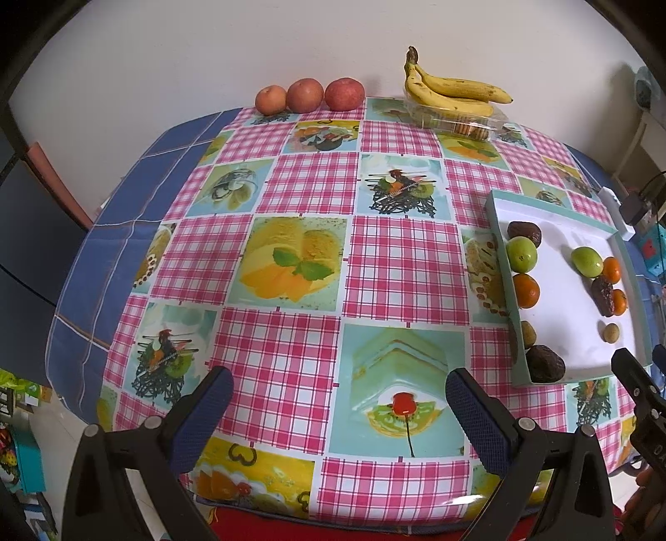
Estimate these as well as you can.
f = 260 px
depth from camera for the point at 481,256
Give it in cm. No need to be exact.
25
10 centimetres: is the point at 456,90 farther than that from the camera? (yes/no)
yes
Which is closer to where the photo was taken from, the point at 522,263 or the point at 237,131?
point at 522,263
